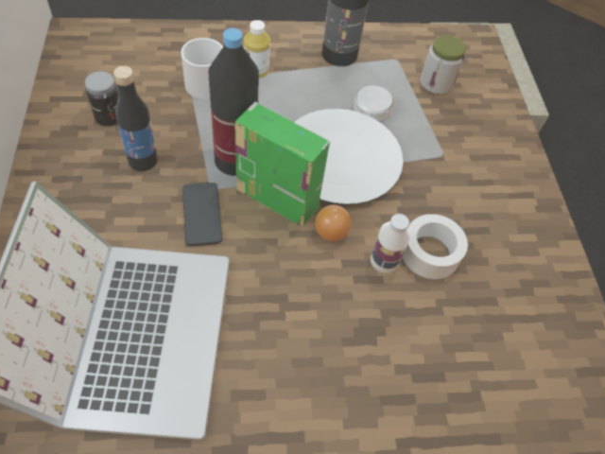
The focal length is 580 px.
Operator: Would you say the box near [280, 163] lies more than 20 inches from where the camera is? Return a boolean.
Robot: true
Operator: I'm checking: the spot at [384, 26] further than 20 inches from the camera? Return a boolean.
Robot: true
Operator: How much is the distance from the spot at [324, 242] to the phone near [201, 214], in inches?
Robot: About 9 inches apart.
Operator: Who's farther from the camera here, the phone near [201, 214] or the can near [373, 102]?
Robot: The can is more distant.
